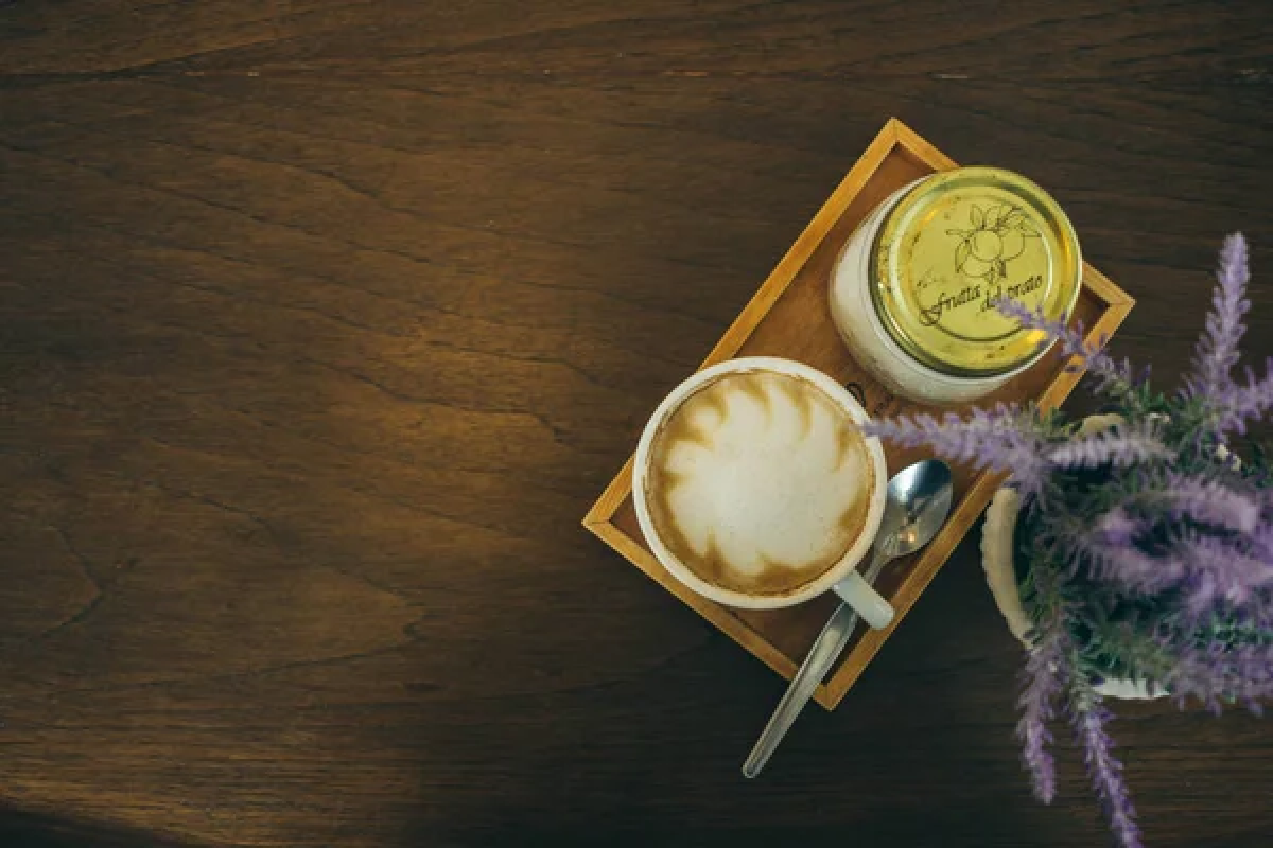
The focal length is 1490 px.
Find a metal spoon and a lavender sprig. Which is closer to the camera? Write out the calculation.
Metal spoon: pixel (892, 541), depth ≈ 57.0 cm
Lavender sprig: pixel (1042, 709), depth ≈ 47.2 cm
Comparison: 47.2 < 57.0
Closer: lavender sprig
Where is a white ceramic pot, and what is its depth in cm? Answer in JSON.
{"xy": [1008, 573], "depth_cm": 53.9}
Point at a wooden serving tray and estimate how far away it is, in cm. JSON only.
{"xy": [822, 348], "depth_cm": 58.6}
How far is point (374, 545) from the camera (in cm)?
60.9
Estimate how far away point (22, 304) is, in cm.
61.7
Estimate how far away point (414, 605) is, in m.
0.608
